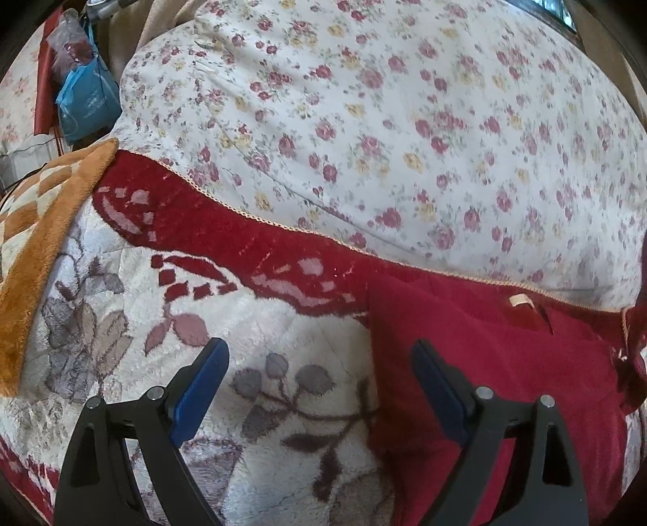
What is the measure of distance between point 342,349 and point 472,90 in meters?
0.368

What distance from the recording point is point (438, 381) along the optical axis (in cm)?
7.7

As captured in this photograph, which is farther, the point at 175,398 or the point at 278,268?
the point at 278,268

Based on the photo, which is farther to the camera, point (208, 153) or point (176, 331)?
point (208, 153)

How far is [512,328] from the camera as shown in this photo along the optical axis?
0.209m

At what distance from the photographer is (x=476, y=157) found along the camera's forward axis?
254 millimetres

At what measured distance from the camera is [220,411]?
13.7 cm

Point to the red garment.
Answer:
[497, 389]

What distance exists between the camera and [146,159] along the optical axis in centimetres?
27.4

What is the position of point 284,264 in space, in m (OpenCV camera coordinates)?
(-0.039, -0.007, 0.267)

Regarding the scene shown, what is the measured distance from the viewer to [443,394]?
72 mm

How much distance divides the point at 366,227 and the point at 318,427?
0.786 ft

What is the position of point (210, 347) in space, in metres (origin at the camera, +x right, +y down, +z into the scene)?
(-0.049, 0.034, 0.100)

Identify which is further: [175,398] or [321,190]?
[321,190]

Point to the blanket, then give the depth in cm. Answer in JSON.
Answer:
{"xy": [263, 324], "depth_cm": 19.4}

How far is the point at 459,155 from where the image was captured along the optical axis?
0.853 feet

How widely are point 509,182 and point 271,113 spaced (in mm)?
344

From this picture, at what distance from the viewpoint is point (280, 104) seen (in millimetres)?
292

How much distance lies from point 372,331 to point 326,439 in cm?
8.9
